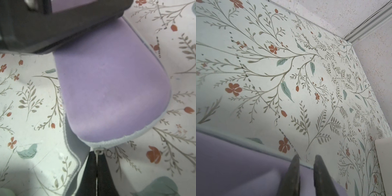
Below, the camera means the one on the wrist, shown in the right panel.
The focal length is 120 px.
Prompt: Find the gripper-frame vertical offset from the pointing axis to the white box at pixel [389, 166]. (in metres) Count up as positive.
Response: -0.184

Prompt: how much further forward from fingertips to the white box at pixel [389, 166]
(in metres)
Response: 0.119

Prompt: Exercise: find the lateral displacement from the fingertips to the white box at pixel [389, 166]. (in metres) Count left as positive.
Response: -0.183

